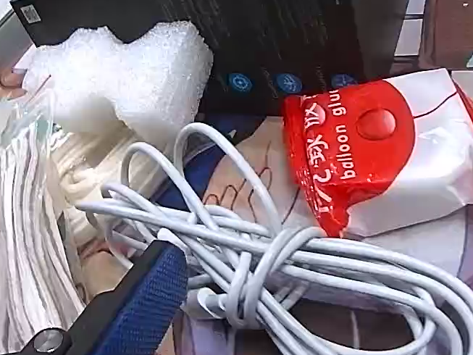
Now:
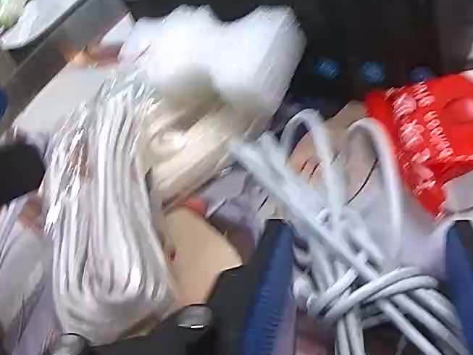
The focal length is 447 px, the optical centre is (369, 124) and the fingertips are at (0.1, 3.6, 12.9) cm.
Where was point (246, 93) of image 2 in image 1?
[151, 119]
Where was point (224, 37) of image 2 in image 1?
[123, 60]
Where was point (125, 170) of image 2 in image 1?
[34, 217]
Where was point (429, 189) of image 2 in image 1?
[328, 214]
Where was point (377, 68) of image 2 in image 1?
[292, 79]
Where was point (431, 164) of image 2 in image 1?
[331, 187]
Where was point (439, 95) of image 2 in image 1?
[352, 107]
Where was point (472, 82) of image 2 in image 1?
[392, 91]
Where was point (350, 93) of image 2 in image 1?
[266, 108]
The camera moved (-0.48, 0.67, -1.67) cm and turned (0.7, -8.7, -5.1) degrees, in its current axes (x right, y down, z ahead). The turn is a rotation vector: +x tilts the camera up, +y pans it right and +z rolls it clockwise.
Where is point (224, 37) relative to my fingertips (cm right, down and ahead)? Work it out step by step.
Match in image 1: (123, 60)
Lens distortion: too large to triangulate
Depth by eye ≈ 16.9 cm
Right of the camera ≈ -5.8 cm
Down from the camera ≈ -3.5 cm
Offset = (right, down, depth) - fingertips = (-5.8, -3.5, 16.9) - (0.1, 3.6, 12.9) = (-5.9, -7.1, 4.0) cm
If I closed now, would that point be between the fingertips? no
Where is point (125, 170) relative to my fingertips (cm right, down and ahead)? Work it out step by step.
Match in image 1: (34, 217)
Lens distortion: too large to triangulate
Depth by eye ≈ 14.3 cm
Right of the camera ≈ -8.8 cm
Down from the camera ≈ 1.7 cm
Offset = (right, down, depth) - fingertips = (-8.8, 1.7, 14.3) - (0.1, 3.6, 12.9) = (-8.9, -1.9, 1.4) cm
If I closed now, would that point be between the fingertips? no
